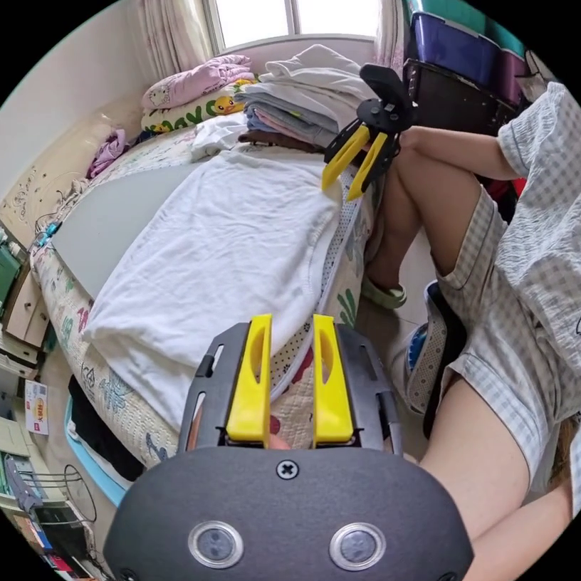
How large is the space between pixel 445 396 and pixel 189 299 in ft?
1.462

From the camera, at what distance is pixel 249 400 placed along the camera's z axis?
2.64 inches

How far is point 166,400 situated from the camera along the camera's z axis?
17.6cm

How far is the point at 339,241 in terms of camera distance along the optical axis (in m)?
0.310

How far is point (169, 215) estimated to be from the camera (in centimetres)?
34.6

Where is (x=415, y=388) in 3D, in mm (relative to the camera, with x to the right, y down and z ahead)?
(331, 249, 421)

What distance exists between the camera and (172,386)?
183 millimetres

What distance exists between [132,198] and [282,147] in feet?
1.571

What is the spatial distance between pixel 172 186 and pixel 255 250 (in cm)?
39.7

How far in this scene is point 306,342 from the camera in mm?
223

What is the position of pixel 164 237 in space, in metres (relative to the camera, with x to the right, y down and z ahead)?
(-0.225, -0.100, 0.312)

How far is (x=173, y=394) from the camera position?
0.179 m

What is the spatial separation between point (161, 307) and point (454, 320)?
60.8 centimetres

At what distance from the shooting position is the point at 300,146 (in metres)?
0.479

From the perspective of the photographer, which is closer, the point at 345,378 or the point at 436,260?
the point at 345,378

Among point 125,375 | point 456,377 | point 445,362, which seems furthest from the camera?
point 445,362

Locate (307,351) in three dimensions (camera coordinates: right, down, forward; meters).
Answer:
(0.019, 0.070, 0.222)

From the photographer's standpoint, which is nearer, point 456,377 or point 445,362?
point 456,377

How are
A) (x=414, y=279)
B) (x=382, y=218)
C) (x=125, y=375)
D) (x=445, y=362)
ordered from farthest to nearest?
(x=414, y=279) → (x=382, y=218) → (x=445, y=362) → (x=125, y=375)

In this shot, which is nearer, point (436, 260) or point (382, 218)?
point (436, 260)

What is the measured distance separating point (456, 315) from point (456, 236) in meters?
0.195

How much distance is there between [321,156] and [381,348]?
63.9cm

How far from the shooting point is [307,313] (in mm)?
237
